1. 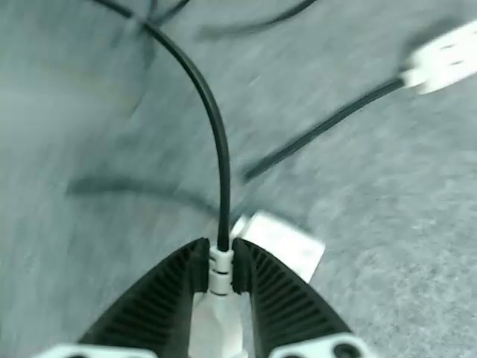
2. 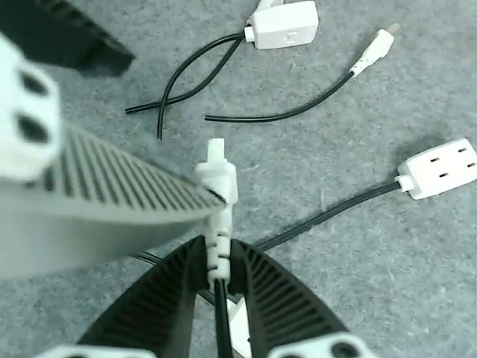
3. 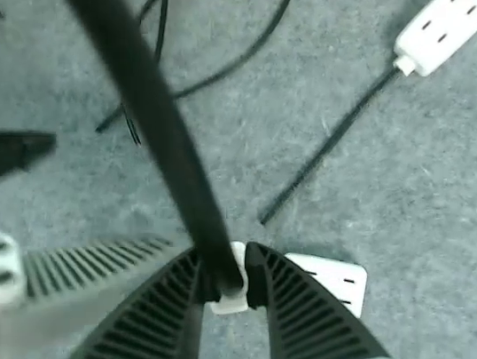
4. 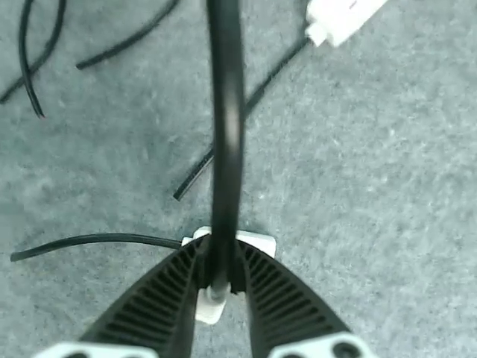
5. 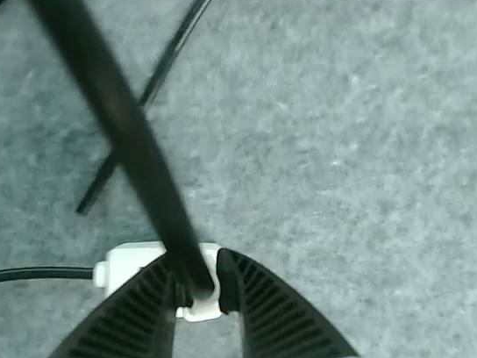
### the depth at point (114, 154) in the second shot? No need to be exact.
Approximately 3 in.

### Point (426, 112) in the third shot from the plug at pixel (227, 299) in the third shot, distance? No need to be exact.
About 7 in apart.

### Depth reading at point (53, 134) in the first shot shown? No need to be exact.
Looks like 9 in.

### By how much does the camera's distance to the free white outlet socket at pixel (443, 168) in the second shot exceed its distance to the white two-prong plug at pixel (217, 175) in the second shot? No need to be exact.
Depth difference is 5 in.

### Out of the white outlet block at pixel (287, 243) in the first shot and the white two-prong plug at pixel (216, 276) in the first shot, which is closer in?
The white two-prong plug is closer.

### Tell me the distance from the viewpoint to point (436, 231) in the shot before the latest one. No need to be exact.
Approximately 8 in.

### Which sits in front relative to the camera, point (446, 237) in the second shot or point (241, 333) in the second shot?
Point (241, 333) in the second shot sits closer.

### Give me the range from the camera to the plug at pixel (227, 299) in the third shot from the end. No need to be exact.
5 in from the camera.

